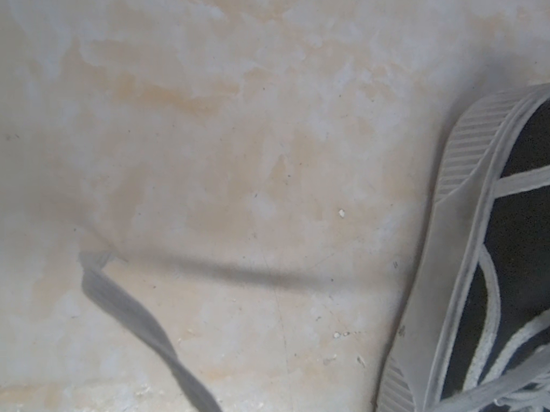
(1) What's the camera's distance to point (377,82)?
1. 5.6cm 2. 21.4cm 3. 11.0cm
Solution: 2
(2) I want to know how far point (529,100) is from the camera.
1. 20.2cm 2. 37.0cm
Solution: 1
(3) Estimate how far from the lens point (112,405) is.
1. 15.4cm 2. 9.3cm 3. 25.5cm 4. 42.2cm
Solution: 1
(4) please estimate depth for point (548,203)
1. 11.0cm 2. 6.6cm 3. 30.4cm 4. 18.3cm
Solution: 4
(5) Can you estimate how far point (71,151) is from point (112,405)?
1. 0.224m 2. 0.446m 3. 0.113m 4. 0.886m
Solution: 3
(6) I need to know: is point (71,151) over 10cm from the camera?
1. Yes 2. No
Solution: 1
